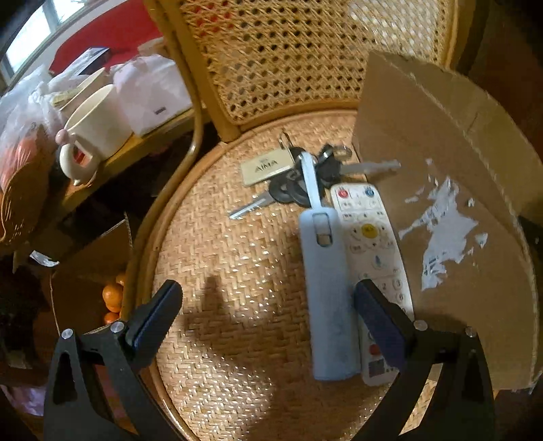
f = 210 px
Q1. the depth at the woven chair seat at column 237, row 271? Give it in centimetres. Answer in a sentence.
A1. From the viewpoint of this photo, the woven chair seat at column 237, row 271 is 15.4 cm away.

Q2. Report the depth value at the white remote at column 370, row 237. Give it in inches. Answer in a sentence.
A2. In this image, the depth of the white remote at column 370, row 237 is roughly 5.4 in.

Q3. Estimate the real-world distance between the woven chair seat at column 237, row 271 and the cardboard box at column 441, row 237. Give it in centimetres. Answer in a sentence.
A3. The Euclidean distance from the woven chair seat at column 237, row 271 to the cardboard box at column 441, row 237 measures 13.9 cm.

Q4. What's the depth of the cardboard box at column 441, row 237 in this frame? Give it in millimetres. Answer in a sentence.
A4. In this image, the depth of the cardboard box at column 441, row 237 is roughly 85 mm.

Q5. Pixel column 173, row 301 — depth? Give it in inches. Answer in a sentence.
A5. Pixel column 173, row 301 appears at a camera distance of 3.8 in.

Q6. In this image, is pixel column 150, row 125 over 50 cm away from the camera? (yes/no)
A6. No

